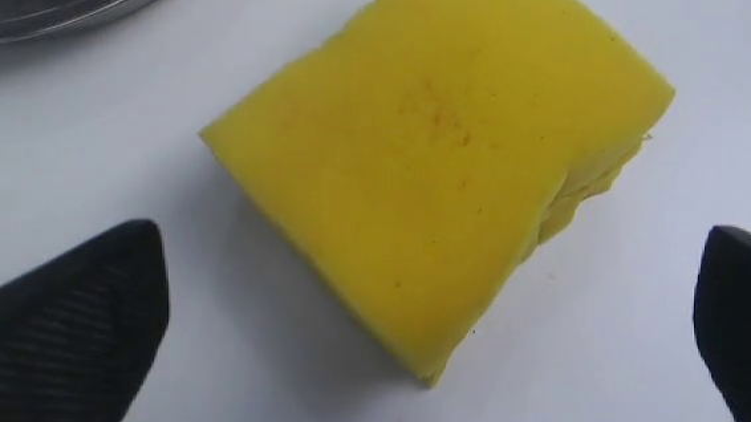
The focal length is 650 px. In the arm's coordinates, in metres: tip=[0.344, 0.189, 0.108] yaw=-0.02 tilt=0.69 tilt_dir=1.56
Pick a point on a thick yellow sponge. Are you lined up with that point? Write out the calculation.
Thick yellow sponge: pixel (438, 134)
Where the gripper would land if it went straight down: (425, 319)
Error right in the picture ≈ 0.004 m
Error up in the picture ≈ 0.052 m
Picture right, in the arm's axes = (cos(yaw), sin(yaw)) = (cos(-0.02), sin(-0.02)) = (1.000, -0.020)
Picture up, in the arm's axes = (-sin(yaw), cos(yaw)) = (0.020, 1.000)
Move = error right × picture right + error up × picture up = 0.004 × (1.000, -0.020) + 0.052 × (0.020, 1.000) = (0.005, 0.052) m
Target = tip + move = (0.344, 0.189) + (0.005, 0.052) = (0.349, 0.241) m
Length of the move = √(0.005² + 0.052²) = 0.052 m
Lined up (within 0.02 m)? 0.052 ≥ 0.02, so no
